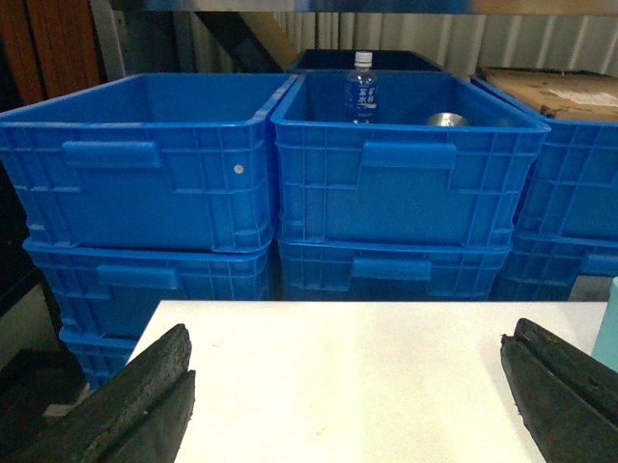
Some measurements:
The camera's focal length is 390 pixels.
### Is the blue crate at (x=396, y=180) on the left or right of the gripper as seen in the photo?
right

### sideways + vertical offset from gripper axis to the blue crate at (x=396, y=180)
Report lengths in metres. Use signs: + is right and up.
[0.087, -0.105]

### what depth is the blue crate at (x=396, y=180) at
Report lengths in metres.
0.465

